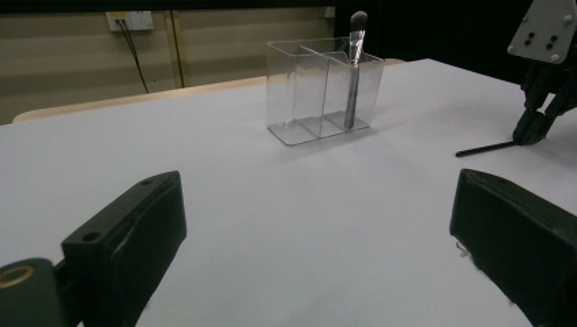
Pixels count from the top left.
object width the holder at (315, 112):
13.2cm.
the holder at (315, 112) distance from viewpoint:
32.4cm.
